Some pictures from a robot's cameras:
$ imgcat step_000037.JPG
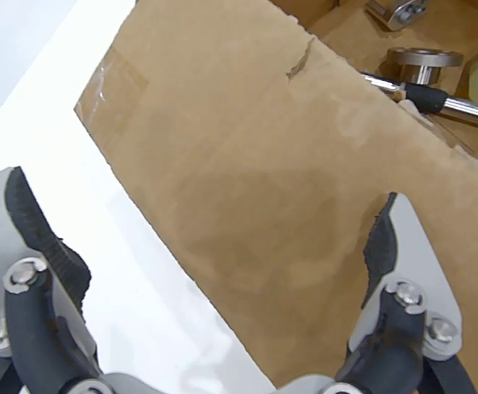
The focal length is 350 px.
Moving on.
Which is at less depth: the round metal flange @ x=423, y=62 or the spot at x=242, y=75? the spot at x=242, y=75
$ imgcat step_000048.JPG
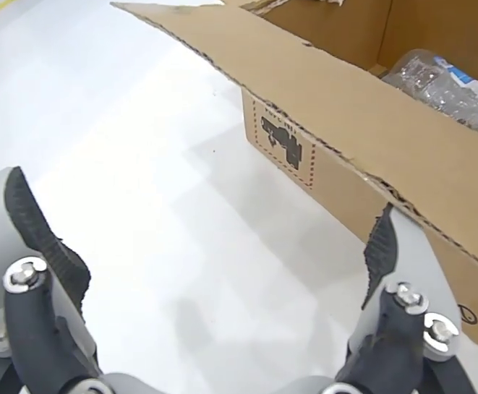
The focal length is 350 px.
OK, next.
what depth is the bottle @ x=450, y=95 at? 0.366 m
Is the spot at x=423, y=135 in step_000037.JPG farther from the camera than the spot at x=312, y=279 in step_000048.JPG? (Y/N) N
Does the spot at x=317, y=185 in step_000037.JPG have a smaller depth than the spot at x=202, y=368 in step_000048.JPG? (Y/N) Y
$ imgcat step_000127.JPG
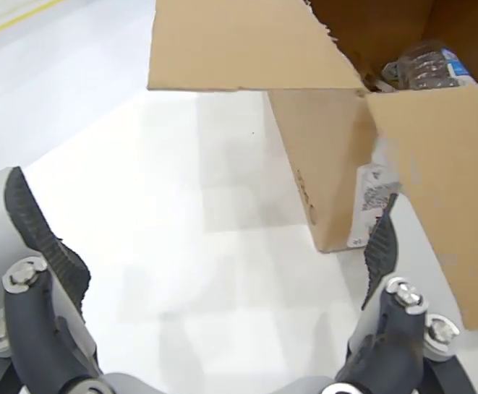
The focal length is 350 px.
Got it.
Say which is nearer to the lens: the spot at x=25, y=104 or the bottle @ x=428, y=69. the bottle @ x=428, y=69
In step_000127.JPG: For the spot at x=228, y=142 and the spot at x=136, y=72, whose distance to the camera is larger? the spot at x=136, y=72
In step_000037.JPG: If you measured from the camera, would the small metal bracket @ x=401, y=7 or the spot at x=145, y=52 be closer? the spot at x=145, y=52
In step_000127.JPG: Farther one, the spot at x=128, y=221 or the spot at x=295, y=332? the spot at x=128, y=221
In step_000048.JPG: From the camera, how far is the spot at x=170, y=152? 0.422 m
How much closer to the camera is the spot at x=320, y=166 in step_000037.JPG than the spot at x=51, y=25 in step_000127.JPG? 2.124 m
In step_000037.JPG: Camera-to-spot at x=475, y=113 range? 0.271 m
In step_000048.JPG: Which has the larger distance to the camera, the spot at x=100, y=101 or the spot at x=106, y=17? the spot at x=106, y=17
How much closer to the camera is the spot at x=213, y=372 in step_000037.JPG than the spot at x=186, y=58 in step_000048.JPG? 0.297 m
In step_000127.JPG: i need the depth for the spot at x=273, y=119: 0.431 m
